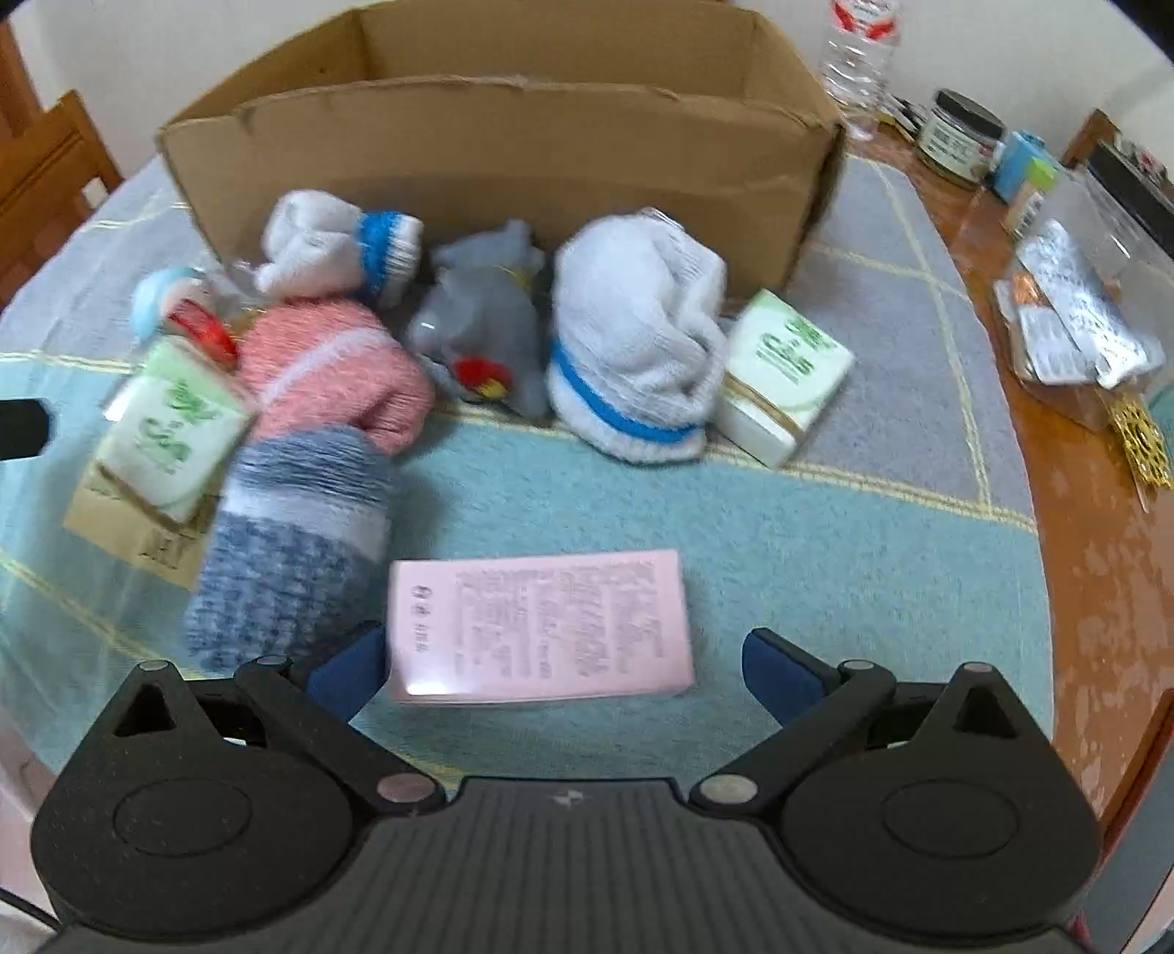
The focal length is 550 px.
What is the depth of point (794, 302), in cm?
23.3
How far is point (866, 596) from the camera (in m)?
0.17
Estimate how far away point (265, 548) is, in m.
0.12
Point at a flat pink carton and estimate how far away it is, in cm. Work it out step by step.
Position in the image: (540, 628)
Endpoints: (387, 634), (688, 622)
Apparent span = √((688 − 387)² + (634 − 622)²) = 301 px
Real span ≈ 6.8 cm
Distance from the camera = focal length × real span / apparent span = 550 × 6.8 / 301 = 12.4 cm
